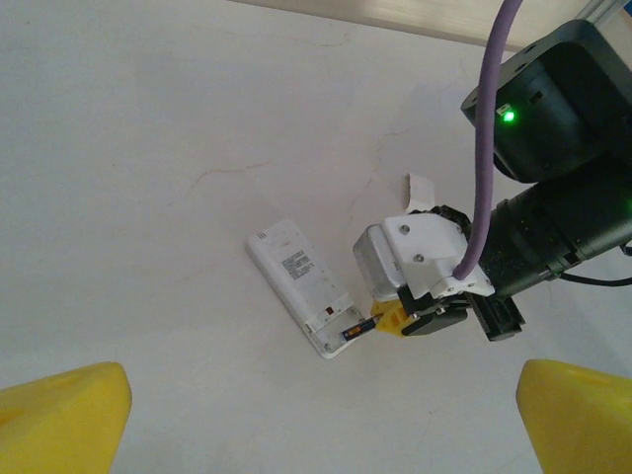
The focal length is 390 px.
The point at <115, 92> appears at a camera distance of 39.6 cm.
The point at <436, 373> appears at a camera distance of 36.6 cm.
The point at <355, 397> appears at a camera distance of 32.9 cm.
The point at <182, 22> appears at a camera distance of 48.1 cm.
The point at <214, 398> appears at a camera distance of 29.3 cm.
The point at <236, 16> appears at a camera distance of 52.2 cm.
